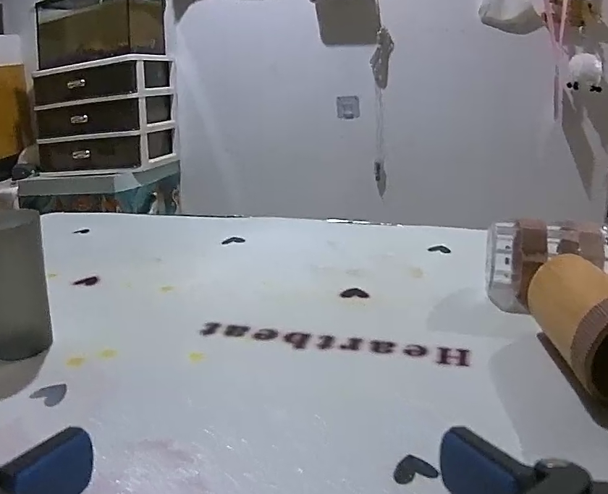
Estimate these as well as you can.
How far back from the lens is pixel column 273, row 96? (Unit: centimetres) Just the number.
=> 133.4
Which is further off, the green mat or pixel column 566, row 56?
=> no green mat in this image
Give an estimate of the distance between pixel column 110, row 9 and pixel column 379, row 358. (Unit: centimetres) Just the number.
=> 117.0
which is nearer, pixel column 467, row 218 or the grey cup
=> grey cup
